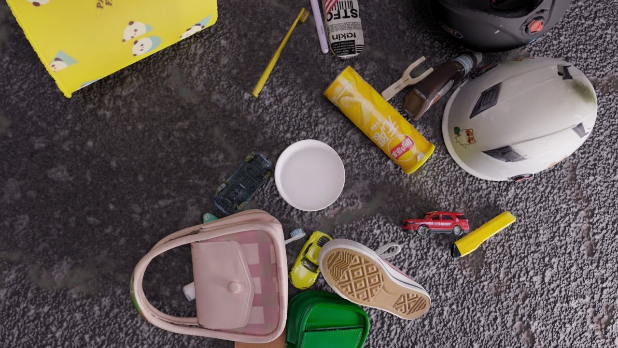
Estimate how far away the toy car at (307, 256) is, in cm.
76.3
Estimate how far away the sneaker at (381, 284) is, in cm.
75.4
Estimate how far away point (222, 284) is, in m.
0.635
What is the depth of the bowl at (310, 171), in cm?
75.7
